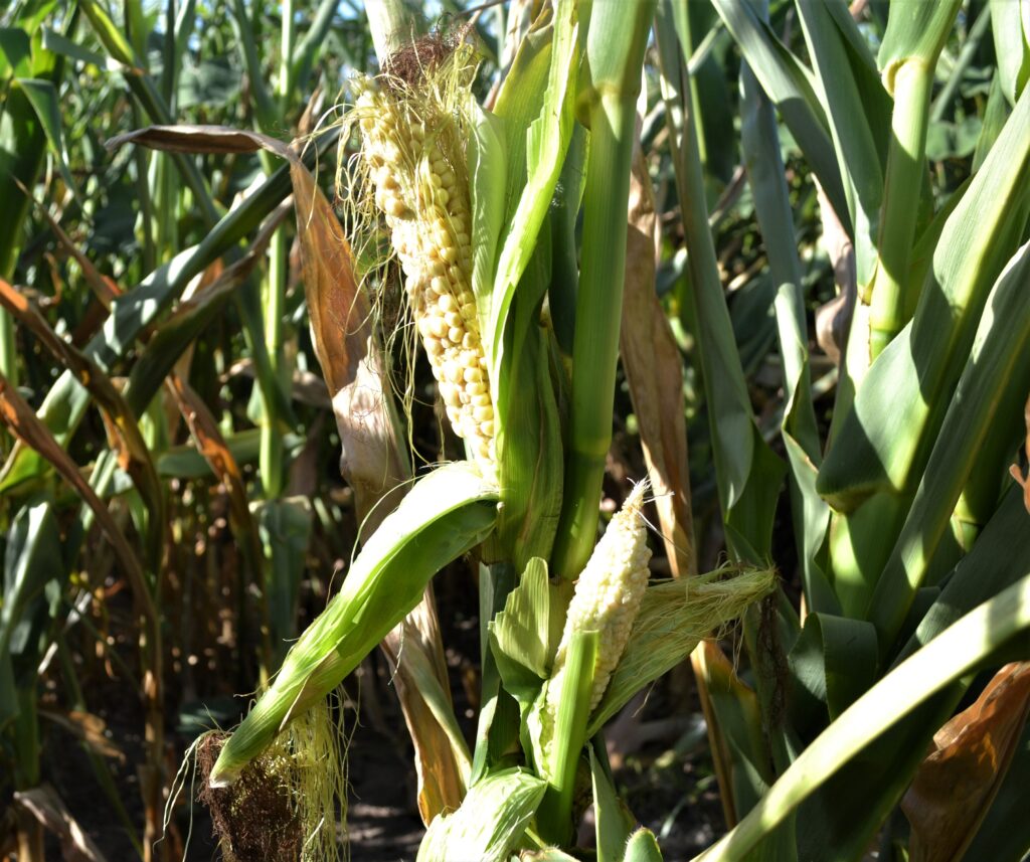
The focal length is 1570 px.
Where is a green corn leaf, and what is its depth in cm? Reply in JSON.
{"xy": [524, 275], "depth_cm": 69.8}
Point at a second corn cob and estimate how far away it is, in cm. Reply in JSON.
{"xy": [431, 240], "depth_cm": 69.3}
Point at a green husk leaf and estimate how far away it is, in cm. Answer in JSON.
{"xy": [369, 600], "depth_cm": 69.9}
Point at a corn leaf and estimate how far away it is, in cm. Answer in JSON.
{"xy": [786, 330], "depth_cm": 89.7}
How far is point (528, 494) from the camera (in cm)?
70.0
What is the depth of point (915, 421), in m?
0.74
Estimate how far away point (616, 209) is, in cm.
67.9
